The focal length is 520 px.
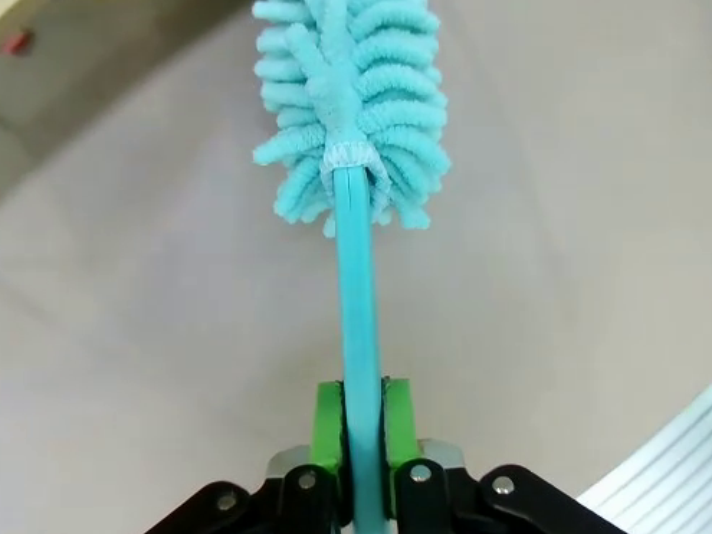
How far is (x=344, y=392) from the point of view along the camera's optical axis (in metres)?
0.14

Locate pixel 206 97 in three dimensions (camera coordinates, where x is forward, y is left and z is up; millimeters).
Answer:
(315, 96, 109)

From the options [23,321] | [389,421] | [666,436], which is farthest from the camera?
[666,436]

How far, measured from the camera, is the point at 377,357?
0.430 ft

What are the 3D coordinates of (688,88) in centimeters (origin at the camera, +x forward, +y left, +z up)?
(32.6, -25.4, 13.4)

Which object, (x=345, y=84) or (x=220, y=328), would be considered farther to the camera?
(x=220, y=328)

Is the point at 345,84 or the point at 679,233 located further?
the point at 679,233

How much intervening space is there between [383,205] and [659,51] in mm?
317

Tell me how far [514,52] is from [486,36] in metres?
0.02

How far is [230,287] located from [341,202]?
20.1cm

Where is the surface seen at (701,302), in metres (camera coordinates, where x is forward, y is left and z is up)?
(0.332, -0.259, -0.027)

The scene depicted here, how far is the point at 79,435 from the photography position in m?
0.32

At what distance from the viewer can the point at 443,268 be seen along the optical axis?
0.32 meters

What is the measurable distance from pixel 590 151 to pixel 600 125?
21mm

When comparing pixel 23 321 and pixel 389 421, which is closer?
pixel 389 421

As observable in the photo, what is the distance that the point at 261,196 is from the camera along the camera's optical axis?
1.044ft

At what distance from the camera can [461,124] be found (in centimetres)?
32.1

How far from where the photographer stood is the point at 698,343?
13.10 inches

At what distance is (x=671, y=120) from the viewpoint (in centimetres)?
32.6

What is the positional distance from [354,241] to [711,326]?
34.1 centimetres

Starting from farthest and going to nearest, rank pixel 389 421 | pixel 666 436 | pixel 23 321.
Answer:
pixel 666 436
pixel 23 321
pixel 389 421

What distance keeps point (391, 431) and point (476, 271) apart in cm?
21.8

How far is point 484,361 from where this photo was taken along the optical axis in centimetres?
32.6
